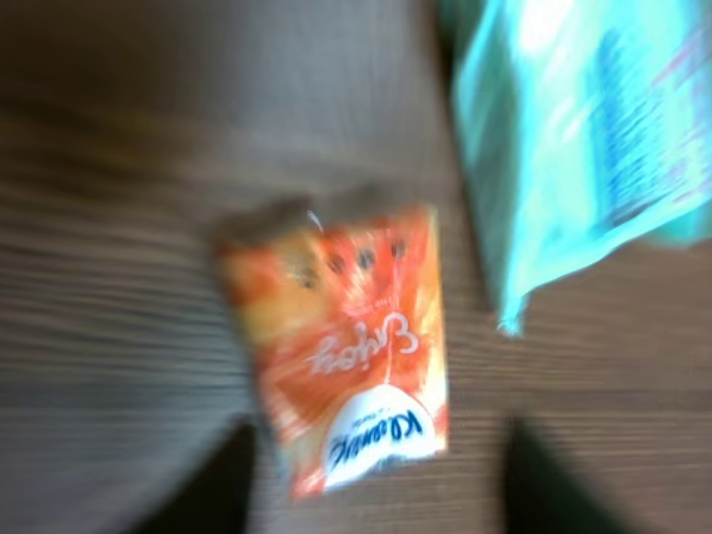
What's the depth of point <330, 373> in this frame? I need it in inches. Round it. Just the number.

4

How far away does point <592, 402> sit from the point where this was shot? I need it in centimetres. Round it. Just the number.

19

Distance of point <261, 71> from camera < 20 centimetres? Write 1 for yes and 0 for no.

1

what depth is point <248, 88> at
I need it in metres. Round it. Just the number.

0.11

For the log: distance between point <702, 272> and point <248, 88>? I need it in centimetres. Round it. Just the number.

17

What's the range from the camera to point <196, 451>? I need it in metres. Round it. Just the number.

0.14

